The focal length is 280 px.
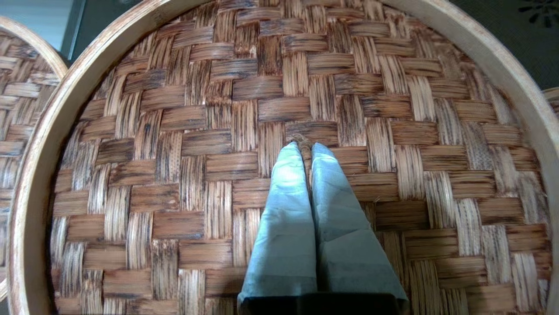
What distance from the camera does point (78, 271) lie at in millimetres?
137

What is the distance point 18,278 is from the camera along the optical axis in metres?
0.128

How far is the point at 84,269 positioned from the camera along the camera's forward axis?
136mm

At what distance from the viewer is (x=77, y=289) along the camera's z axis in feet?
0.441

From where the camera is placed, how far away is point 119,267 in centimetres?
13.5

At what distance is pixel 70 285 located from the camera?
0.135 m
